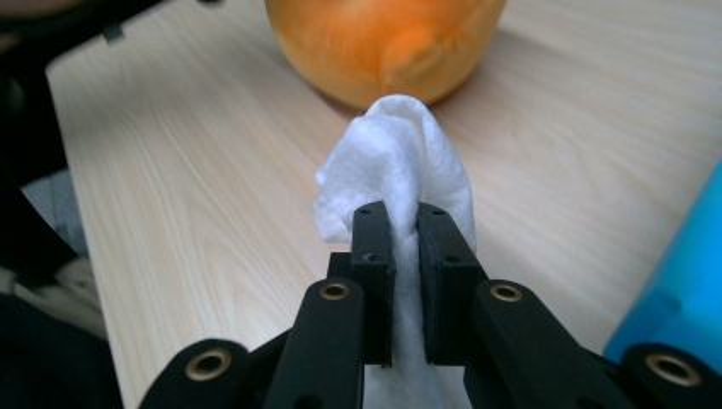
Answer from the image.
> Find the distance between pixel column 462, row 133 and pixel column 644, row 242. Report lengths in centimetres. Use a full sentence.
The actual distance between pixel column 462, row 133 and pixel column 644, row 242 is close to 10.5 centimeters.
> How far is pixel column 705, row 212 to pixel column 462, row 128? Report lengths in centimetres. Reply in plain English.
Straight-line distance, pixel column 705, row 212 to pixel column 462, row 128: 12.9 centimeters.
> Please report how much more distance separates the camera from pixel column 462, row 133 than from pixel column 705, row 212. Report lengths in centimetres. Use a full sentence.
The difference in camera distance, pixel column 462, row 133 minus pixel column 705, row 212, is 11.0 centimeters.
